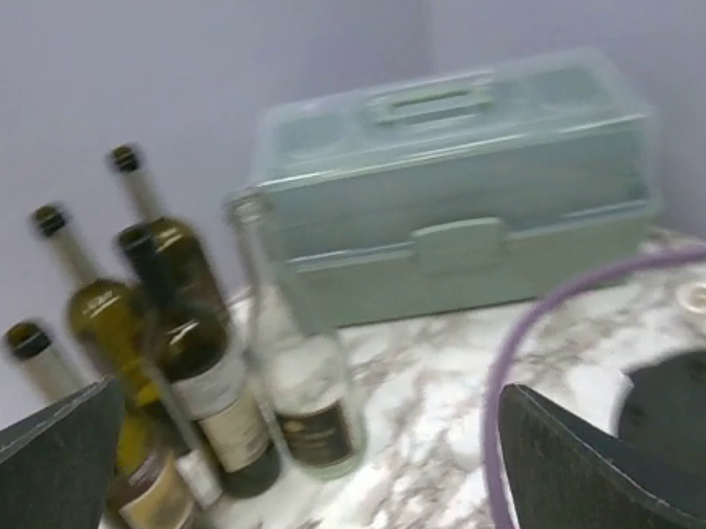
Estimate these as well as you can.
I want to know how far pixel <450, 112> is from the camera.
Around 69.3 cm.
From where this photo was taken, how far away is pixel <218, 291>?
Around 66.3 cm.
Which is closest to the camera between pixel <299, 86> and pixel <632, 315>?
Pixel <632, 315>.
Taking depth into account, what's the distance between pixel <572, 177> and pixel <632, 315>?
Around 17.6 cm.
